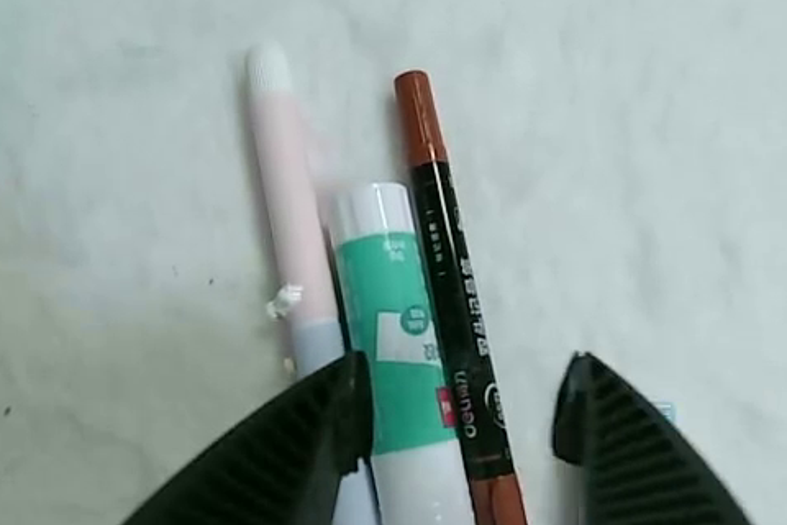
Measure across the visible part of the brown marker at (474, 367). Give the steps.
True size ≈ 1.1 cm
Edge pixels: (446, 374), (493, 364)
Apparent size = sqrt((493 - 446)^2 + (374 - 364)^2) = 48 px
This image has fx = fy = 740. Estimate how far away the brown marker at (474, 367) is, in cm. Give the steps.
Distance from the camera = focal length * true size / apparent size = 740 * 1.1 / 48 = 17.0 cm
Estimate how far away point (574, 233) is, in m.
0.19
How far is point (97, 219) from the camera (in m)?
0.19
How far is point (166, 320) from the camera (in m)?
0.18
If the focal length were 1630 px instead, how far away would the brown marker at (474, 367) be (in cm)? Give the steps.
Distance from the camera = focal length * true size / apparent size = 1630 * 1.1 / 48 = 37.4 cm
